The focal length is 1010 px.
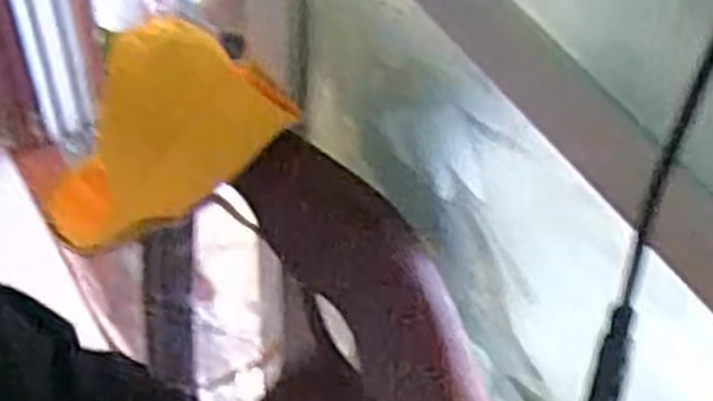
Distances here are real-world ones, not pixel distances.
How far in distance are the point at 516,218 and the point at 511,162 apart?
0.034 m

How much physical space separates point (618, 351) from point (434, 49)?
0.179 meters

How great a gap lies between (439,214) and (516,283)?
3.15 inches

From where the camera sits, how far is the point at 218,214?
725 millimetres

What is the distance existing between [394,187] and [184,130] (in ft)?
0.547

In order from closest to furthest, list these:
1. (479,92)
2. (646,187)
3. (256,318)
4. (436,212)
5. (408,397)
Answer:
(646,187) < (479,92) < (436,212) < (408,397) < (256,318)

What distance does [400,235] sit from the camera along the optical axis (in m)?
0.645

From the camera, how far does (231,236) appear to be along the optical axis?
2.429 ft

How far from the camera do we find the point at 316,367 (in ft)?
3.095

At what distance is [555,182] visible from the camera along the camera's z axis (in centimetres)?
47.0

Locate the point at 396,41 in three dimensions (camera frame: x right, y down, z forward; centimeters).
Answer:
(2.1, -8.5, 54.0)

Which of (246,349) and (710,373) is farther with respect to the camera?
(246,349)

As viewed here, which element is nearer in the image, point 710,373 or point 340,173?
point 710,373

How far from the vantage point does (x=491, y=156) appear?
0.511 metres

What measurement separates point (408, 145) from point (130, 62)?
22.4cm

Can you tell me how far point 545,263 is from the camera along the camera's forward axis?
0.512m

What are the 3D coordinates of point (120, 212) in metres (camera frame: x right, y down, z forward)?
(-0.171, 0.008, 0.732)

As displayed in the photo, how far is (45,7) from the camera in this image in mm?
1580

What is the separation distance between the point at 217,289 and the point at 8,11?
986 mm

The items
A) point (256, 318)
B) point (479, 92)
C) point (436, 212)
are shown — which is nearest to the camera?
point (479, 92)

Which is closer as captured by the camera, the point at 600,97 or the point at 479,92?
the point at 600,97

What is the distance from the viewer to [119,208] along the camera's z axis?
0.733 metres

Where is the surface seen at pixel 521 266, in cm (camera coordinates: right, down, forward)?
(8.6, 3.5, 53.3)
